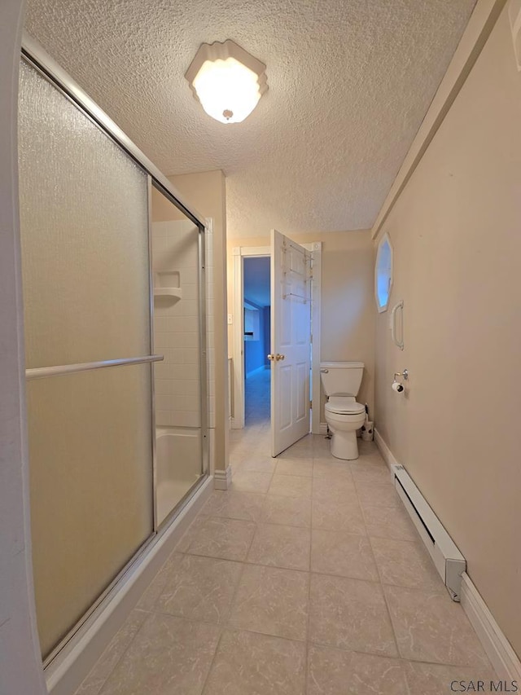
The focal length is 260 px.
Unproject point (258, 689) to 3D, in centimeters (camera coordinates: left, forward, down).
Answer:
(1, 77, 99)

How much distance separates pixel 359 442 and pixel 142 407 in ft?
7.35

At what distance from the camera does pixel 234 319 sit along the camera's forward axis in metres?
3.03

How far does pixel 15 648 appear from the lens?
16.1 inches

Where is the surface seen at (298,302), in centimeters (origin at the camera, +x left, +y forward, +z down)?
(-38, 267, -45)

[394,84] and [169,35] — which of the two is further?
[394,84]

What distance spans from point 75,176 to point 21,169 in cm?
20

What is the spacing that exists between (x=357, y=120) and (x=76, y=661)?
240 centimetres

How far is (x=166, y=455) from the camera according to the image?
1.81m

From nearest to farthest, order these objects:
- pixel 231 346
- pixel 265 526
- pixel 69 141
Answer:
1. pixel 69 141
2. pixel 265 526
3. pixel 231 346

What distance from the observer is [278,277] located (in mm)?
2291

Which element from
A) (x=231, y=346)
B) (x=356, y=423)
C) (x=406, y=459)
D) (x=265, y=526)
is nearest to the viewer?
(x=265, y=526)

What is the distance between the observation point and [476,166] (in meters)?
0.96

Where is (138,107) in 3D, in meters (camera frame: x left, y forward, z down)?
(0.60, 1.30, -1.18)

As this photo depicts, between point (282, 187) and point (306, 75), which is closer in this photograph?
point (306, 75)

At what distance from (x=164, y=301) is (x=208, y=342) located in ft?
1.39

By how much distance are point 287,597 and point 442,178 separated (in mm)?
1936

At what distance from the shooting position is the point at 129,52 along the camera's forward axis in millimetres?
1042

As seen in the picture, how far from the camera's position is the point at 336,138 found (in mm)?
1479

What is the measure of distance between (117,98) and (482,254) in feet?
5.64

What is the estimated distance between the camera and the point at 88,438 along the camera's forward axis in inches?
35.3

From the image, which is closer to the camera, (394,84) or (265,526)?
(394,84)

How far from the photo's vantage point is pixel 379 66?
1.08m
